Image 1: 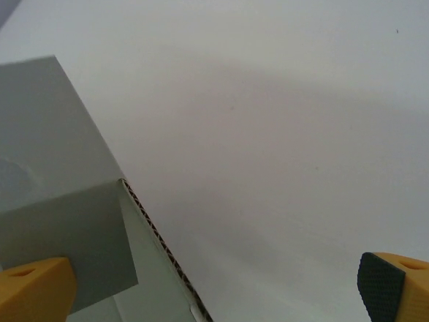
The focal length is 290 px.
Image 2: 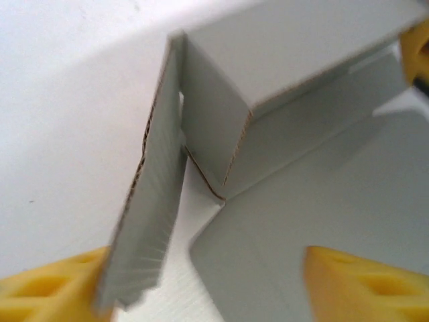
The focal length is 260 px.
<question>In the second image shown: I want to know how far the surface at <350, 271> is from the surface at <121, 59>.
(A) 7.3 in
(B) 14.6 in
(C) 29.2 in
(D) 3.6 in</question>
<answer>A</answer>
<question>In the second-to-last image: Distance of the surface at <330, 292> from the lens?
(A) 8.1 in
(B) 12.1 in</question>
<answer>A</answer>
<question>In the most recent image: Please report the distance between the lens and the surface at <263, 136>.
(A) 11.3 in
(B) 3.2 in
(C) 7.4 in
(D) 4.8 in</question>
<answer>C</answer>
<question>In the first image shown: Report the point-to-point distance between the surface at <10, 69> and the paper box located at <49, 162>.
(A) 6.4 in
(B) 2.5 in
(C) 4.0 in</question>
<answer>B</answer>
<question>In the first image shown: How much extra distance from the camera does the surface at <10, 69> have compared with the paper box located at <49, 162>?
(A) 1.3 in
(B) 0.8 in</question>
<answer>A</answer>
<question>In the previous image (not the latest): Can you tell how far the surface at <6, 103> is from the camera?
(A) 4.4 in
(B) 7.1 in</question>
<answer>A</answer>
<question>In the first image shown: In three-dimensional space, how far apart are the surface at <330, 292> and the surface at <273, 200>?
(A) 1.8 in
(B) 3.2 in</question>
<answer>B</answer>
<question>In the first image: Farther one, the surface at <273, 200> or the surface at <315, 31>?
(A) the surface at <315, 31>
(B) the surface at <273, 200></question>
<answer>A</answer>
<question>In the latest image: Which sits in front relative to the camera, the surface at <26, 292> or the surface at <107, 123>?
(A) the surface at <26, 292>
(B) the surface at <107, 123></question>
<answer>A</answer>
